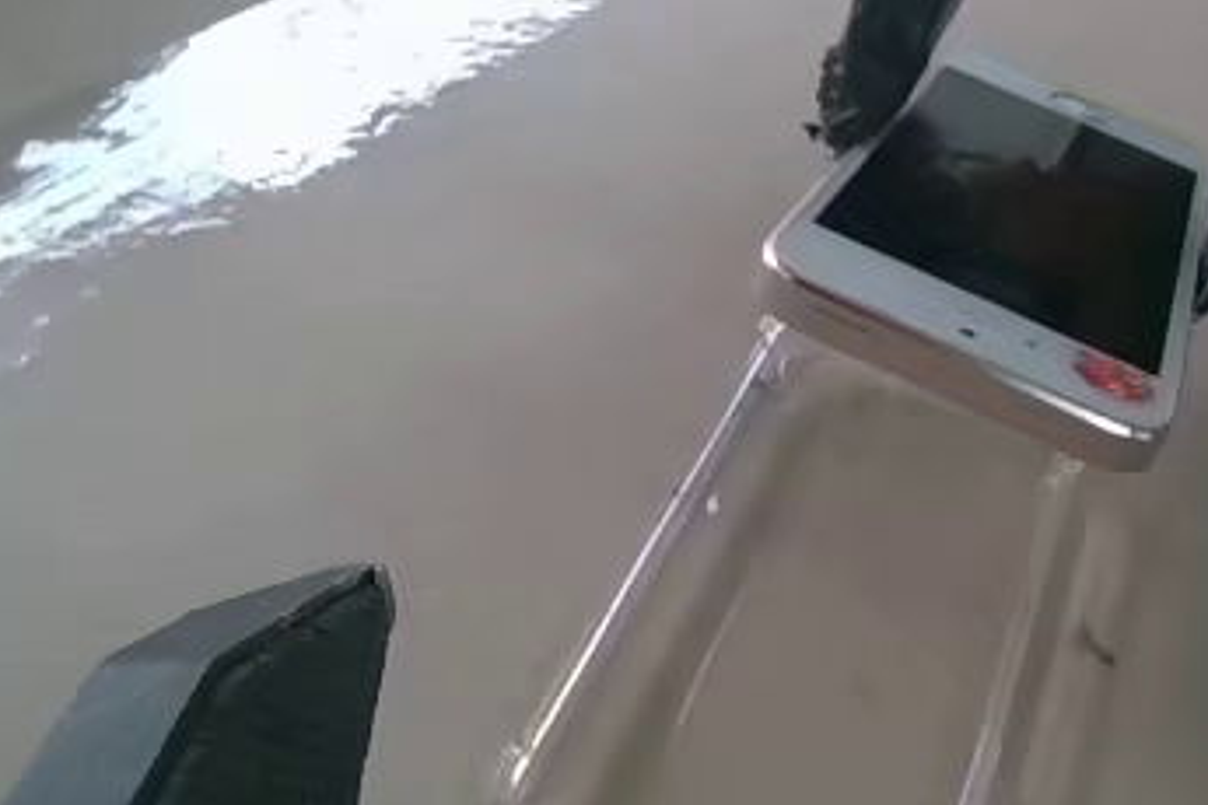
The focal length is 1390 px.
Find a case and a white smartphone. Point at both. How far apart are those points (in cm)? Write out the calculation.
Case: at (761, 771), depth ≈ 18.1 cm
White smartphone: at (1003, 250), depth ≈ 20.0 cm
Offset in the image plane ≈ 8.0 cm
Depth offset = 20.0 - 18.1 = 1.9 cm
Total distance = √(offset in the image plane² + depth offset²) = √(8.0² + 1.9²) = 8.2 cm
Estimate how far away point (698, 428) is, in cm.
22.5
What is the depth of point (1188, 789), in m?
0.19
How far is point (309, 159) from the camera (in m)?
0.26
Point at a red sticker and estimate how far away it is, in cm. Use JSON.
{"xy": [1118, 379], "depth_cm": 18.1}
